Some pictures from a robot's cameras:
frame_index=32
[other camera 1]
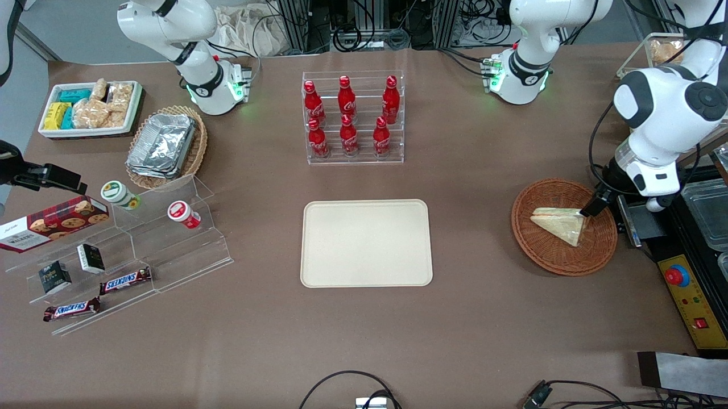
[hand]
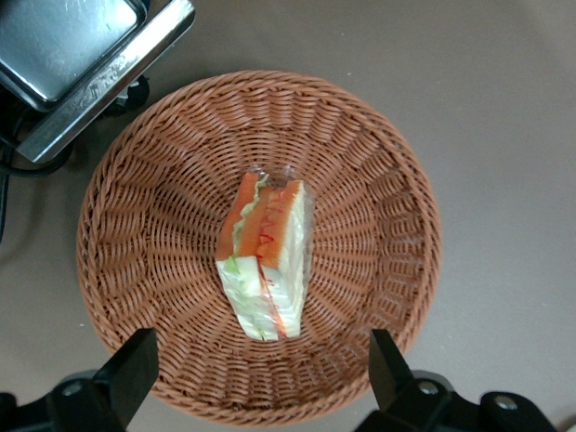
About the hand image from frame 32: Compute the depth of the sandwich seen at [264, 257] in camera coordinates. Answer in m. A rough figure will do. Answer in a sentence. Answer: Relative to the camera, the sandwich seen at [264, 257] sits at a depth of 0.21 m.
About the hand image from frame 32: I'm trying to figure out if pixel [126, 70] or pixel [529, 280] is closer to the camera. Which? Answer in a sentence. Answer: Comparing pixel [126, 70] with pixel [529, 280], the nearer to the camera is pixel [126, 70].
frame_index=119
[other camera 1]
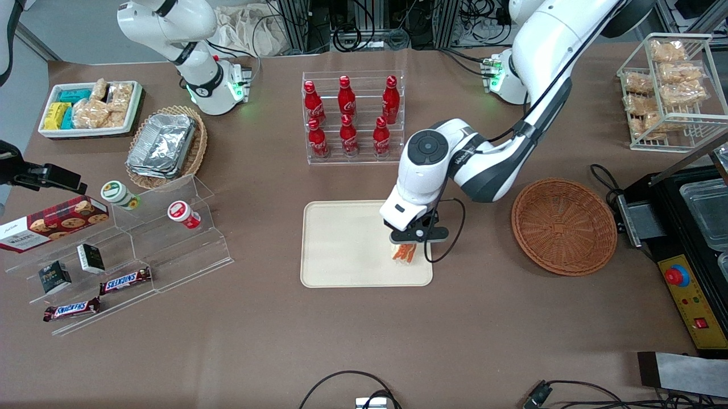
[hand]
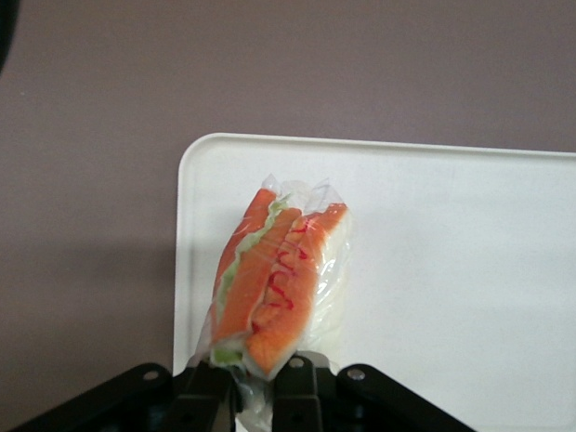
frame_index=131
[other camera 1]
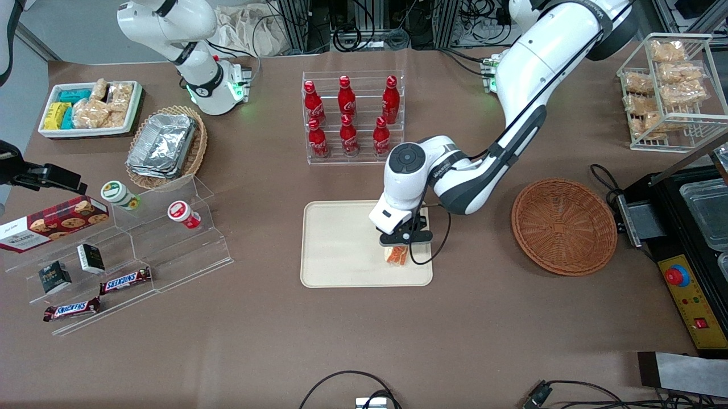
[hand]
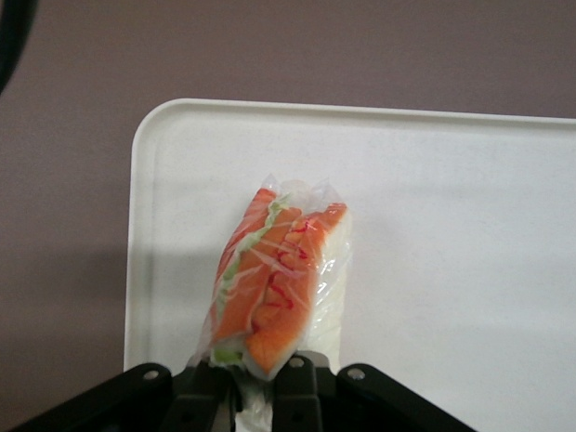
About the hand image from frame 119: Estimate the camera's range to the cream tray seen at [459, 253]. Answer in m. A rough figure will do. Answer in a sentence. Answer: The range from the camera to the cream tray seen at [459, 253] is 0.31 m.
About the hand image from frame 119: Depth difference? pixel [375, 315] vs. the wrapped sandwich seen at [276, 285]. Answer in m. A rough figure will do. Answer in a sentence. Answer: The depth gap between the wrapped sandwich seen at [276, 285] and the farther pixel [375, 315] is 0.17 m.
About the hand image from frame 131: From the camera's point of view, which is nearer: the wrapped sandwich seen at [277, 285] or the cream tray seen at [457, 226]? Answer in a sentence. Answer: Between the wrapped sandwich seen at [277, 285] and the cream tray seen at [457, 226], the one that comes first in depth is the wrapped sandwich.
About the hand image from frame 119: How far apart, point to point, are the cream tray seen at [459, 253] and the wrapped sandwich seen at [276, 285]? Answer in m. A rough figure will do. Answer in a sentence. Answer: The distance separating the cream tray seen at [459, 253] and the wrapped sandwich seen at [276, 285] is roughly 0.23 m.
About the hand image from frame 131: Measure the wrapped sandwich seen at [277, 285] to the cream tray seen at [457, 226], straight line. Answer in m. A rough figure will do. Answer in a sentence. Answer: The wrapped sandwich seen at [277, 285] and the cream tray seen at [457, 226] sit about 0.15 m from each other.
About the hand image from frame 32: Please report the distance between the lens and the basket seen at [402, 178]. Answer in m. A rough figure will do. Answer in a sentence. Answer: From where the picture was taken, the basket seen at [402, 178] is about 0.30 m away.
